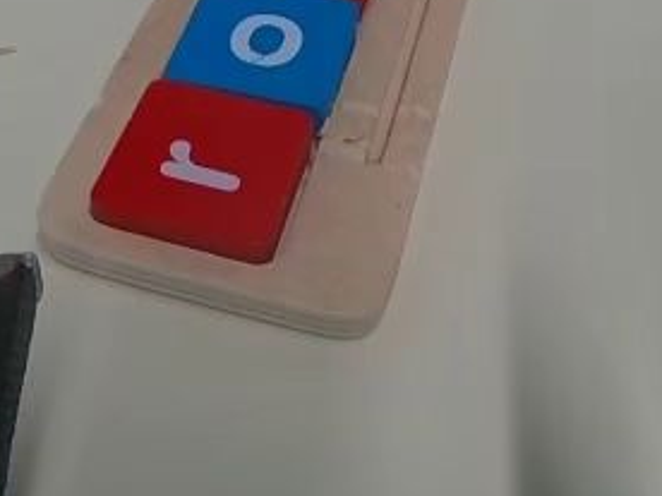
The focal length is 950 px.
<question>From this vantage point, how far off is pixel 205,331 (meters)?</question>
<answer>I'd estimate 0.157 m.</answer>
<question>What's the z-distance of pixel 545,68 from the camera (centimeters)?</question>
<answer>It's 20.1 cm away.</answer>
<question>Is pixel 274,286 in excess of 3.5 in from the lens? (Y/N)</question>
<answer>Y</answer>
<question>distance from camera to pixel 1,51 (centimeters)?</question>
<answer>About 19.4 cm.</answer>
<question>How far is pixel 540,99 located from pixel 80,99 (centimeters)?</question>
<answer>Close to 9.3 cm.</answer>
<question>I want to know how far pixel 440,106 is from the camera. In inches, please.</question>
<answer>Close to 7.6 in.</answer>
